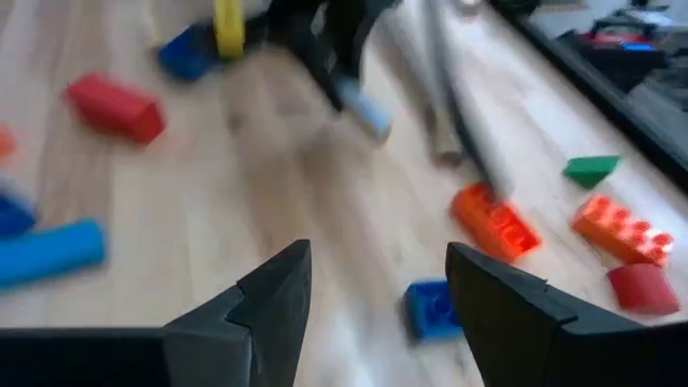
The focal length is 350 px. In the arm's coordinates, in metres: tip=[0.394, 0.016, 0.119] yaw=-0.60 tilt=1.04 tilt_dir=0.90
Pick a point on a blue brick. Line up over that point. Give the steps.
Blue brick: at (428, 301)
Where the gripper would land: (342, 357)
Error right in the picture ≈ 0.048 m
Error up in the picture ≈ 0.028 m
Picture right, in the arm's axes = (cos(yaw), sin(yaw)) = (cos(-0.60), sin(-0.60)) = (0.825, -0.565)
Picture up, in the arm's axes = (-sin(yaw), cos(yaw)) = (0.565, 0.825)
Move = error right * picture right + error up * picture up = 0.048 * (0.825, -0.565) + 0.028 * (0.565, 0.825) = (0.055, -0.004) m
New position = tip + move = (0.394, 0.016) + (0.055, -0.004) = (0.449, 0.012) m
Distance to move = sqrt(0.055^2 + (-0.004)^2) = 0.055 m
Already lined up (within 0.02 m)? 0.055 >= 0.02, so no
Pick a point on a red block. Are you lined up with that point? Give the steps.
Red block: at (113, 108)
Where the gripper would land: (342, 357)
Error right in the picture ≈ -0.175 m
Error up in the picture ≈ 0.152 m
Picture right, in the arm's axes = (cos(yaw), sin(yaw)) = (cos(-0.60), sin(-0.60)) = (0.825, -0.565)
Picture up, in the arm's axes = (-sin(yaw), cos(yaw)) = (0.565, 0.825)
Move = error right * picture right + error up * picture up = -0.175 * (0.825, -0.565) + 0.152 * (0.565, 0.825) = (-0.058, 0.224) m
New position = tip + move = (0.394, 0.016) + (-0.058, 0.224) = (0.336, 0.240) m
Distance to move = sqrt((-0.058)^2 + 0.224^2) = 0.231 m
Lined up (within 0.02 m)? 0.231 >= 0.02, so no
